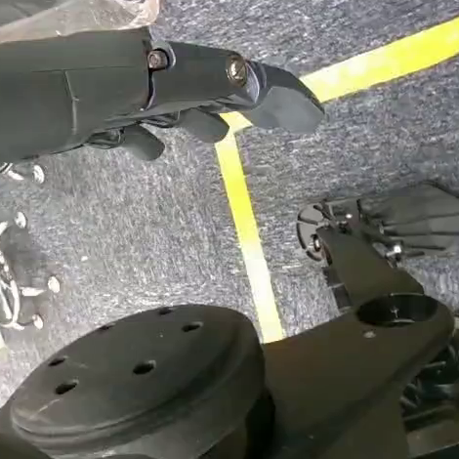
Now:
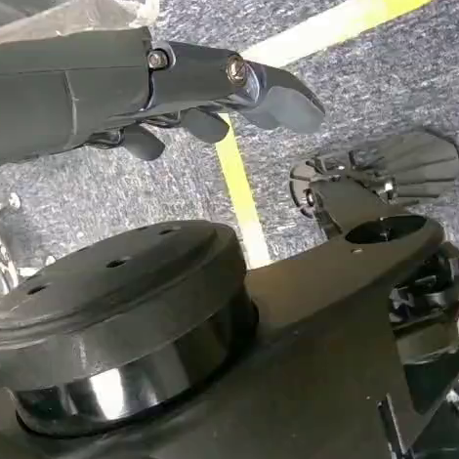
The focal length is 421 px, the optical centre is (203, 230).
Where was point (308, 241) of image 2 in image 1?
[312, 282]
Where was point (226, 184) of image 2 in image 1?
[233, 219]
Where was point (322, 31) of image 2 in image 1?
[335, 81]
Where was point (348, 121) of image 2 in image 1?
[357, 169]
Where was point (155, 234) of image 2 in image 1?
[179, 329]
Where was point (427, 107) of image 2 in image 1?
[435, 162]
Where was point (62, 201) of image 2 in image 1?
[68, 224]
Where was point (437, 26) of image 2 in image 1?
[447, 86]
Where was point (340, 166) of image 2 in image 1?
[347, 214]
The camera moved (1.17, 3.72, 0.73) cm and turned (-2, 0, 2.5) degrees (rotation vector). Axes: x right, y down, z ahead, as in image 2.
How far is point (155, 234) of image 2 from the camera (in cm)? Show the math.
In image 1: (179, 329)
Lens distortion: small
Without the rotation = (179, 329) rotated by (2, 0, -2.5) degrees = (183, 315)
Parallax in y = 315 - 234 = 81 px
Pixels from centre = 315 - 230 = 85 px
Depth = (focal length * move down - pixels from centre * move ahead) / parallax = (421 * 3.72 - 85 * 0.73) / 81 = (1566.12 - 62.05) / 81 = 1504.07 / 81 = 18.6 cm
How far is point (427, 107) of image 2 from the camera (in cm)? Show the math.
In image 1: (435, 162)
Lens distortion: small
Without the rotation = (435, 162) rotated by (2, 0, -2.5) degrees = (433, 137)
Parallax in y = 137 - 107 = 30 px
Pixels from centre = 137 - 230 = -93 px
Depth = (focal length * move down - pixels from centre * move ahead) / parallax = (421 * 3.72 - (-93) * 0.73) / 30 = (1566.12 - (-67.89)) / 30 = 1634.01 / 30 = 54.5 cm
